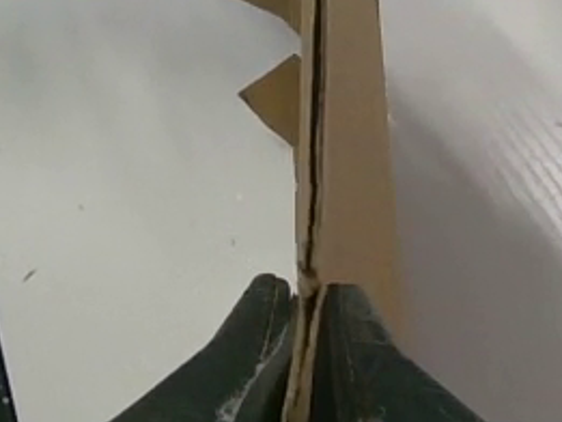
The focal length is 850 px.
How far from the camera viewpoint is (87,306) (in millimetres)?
444

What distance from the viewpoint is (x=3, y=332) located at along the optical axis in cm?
46.5

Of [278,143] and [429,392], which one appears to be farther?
[278,143]

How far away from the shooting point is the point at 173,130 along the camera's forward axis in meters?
0.462

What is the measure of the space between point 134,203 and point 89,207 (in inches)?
1.19

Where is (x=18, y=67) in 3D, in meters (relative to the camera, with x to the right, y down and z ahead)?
(-0.166, -0.091, 0.542)

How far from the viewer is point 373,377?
0.313 feet

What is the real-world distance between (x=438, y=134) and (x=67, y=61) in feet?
0.821

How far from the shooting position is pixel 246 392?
91 millimetres

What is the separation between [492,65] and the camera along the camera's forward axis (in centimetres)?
38.7

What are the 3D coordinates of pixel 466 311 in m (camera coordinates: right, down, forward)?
(0.077, 0.042, 0.350)

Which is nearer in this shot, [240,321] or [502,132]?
[240,321]

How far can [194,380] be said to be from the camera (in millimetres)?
96

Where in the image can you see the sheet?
[336,91]

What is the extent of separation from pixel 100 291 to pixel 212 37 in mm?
152

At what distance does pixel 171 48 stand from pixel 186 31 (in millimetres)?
13

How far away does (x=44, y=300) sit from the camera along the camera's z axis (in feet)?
1.510

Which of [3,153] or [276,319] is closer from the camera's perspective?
[276,319]
